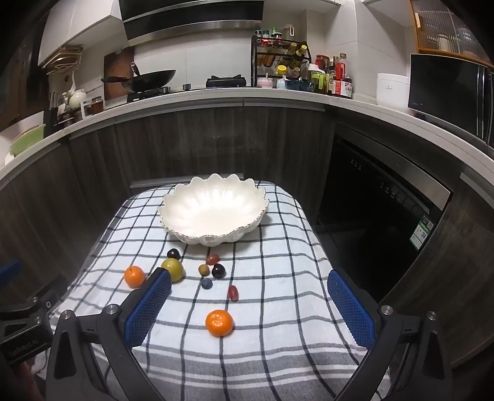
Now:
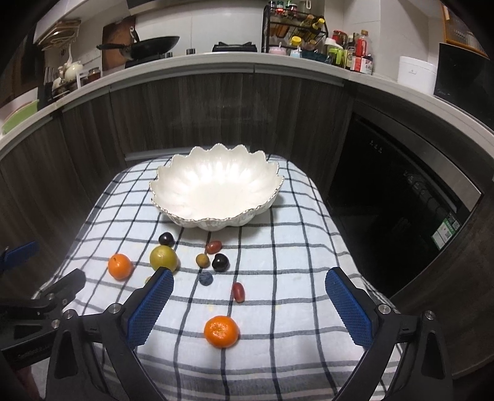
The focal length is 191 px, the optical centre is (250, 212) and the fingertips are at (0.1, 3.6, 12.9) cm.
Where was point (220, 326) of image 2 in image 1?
[218, 317]
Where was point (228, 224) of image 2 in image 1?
[224, 240]
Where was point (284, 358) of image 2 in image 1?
[271, 343]
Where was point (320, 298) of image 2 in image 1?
[300, 295]
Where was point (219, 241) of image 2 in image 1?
[217, 254]
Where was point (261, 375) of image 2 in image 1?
[252, 357]
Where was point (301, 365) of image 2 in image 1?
[286, 348]
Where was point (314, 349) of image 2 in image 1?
[297, 335]
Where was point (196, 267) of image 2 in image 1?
[198, 275]
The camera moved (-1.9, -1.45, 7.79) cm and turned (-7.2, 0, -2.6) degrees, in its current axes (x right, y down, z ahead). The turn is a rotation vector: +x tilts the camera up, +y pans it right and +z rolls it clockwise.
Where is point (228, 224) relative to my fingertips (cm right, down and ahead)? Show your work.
Same point in image 1: (224, 240)
Lens distortion: small
Corrected for the turn = (224, 240) rotated by (7.2, 0, 2.6) degrees = (224, 215)
Disparity in y = 215 - 224 = -9 px, too small to triangulate
Depth ≈ 32.5 cm
Right of the camera = (x - centre x) · depth / focal length = (228 - 250) · 32.5 / 191 = -3.7 cm
Down from the camera = (y - centre y) · depth / focal length = (224 - 212) · 32.5 / 191 = 2.0 cm
From the fingertips = (right, down, depth) - fingertips = (-3.7, 2.0, 32.5) - (0.1, 3.6, 12.9) = (-3.8, -1.6, 19.6) cm
Between the fingers? no
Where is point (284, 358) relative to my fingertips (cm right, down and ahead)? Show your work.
Same point in image 1: (271, 343)
Lens distortion: too large to triangulate
Depth ≈ 18.8 cm
Right of the camera ≈ 4.4 cm
Down from the camera ≈ 18.7 cm
From the fingertips = (right, down, depth) - fingertips = (4.4, 18.7, 18.8) - (0.1, 3.6, 12.9) = (4.3, 15.1, 5.9) cm
Between the fingers? no
